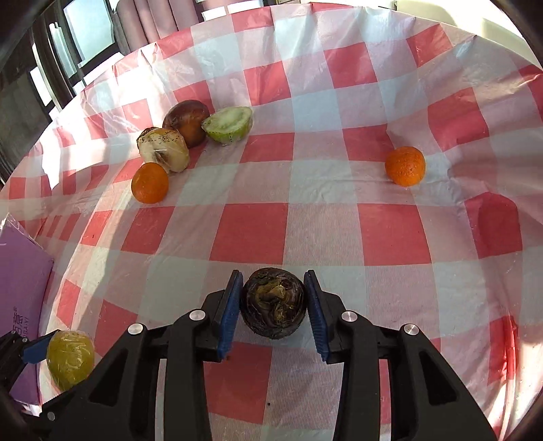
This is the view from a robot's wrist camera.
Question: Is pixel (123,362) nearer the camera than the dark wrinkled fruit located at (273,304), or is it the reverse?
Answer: Pixel (123,362) sits closer.

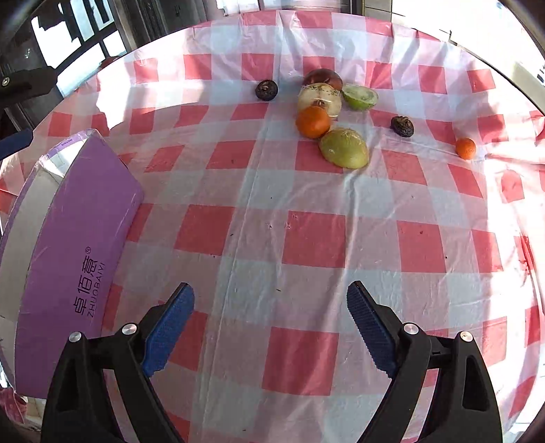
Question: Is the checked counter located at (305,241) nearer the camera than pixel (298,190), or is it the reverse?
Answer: The checked counter located at (305,241) sits closer.

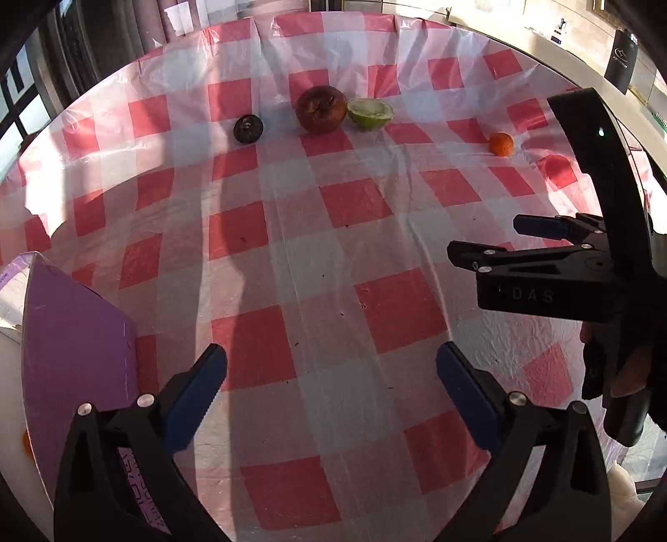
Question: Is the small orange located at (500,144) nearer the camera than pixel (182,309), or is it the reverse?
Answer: Pixel (182,309) sits closer.

